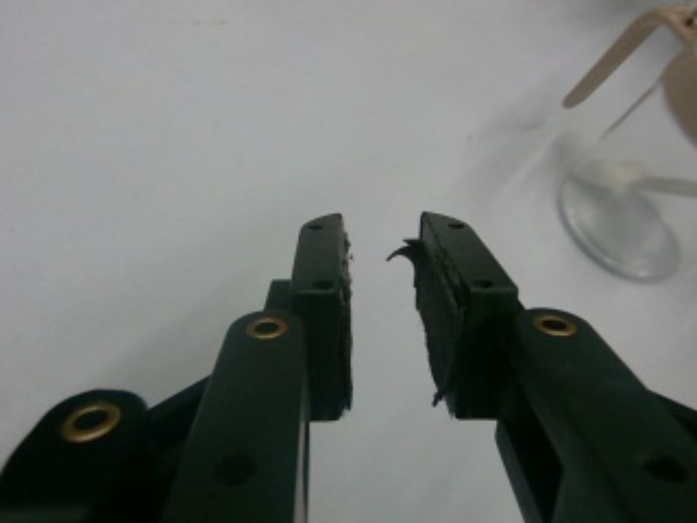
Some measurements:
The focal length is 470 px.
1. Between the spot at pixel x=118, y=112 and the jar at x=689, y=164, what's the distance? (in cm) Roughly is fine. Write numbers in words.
twenty-five centimetres
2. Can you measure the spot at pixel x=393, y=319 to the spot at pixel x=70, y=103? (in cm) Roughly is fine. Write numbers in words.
seventeen centimetres
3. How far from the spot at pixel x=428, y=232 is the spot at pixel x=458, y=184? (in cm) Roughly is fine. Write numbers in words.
fifteen centimetres
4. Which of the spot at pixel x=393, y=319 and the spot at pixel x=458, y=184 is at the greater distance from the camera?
the spot at pixel x=458, y=184
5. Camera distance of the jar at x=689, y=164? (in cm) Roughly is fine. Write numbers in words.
nineteen centimetres
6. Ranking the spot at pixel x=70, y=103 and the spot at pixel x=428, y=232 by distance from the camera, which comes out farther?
the spot at pixel x=70, y=103
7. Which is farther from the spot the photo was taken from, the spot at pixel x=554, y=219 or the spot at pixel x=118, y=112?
the spot at pixel x=554, y=219
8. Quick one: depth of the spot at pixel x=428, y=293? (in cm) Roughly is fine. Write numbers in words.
ten centimetres
